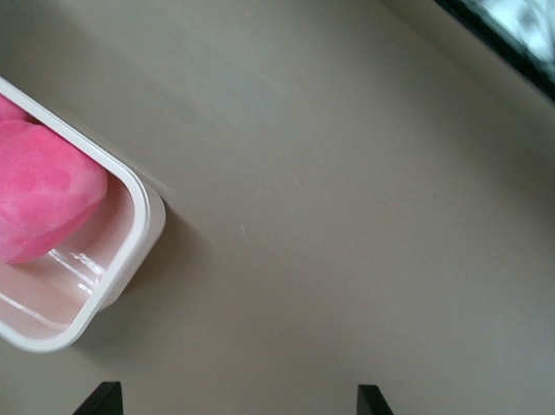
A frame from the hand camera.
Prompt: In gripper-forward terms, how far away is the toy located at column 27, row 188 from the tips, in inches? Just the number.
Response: 11.3

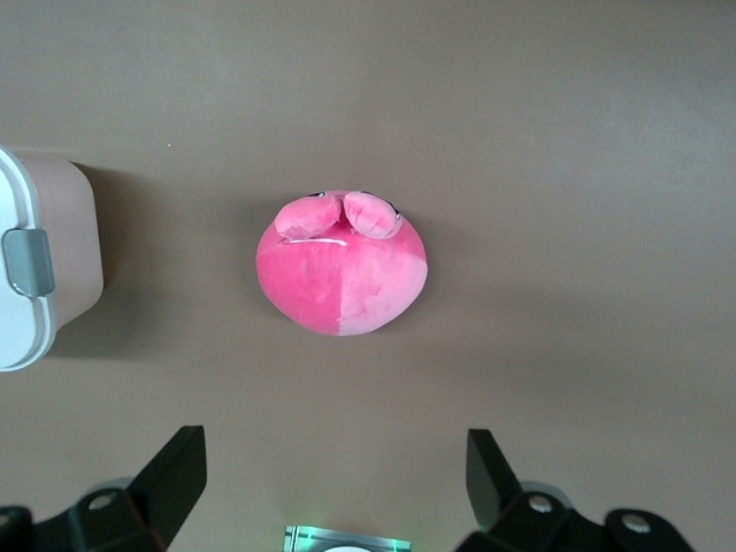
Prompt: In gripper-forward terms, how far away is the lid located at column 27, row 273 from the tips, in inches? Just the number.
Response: 10.2

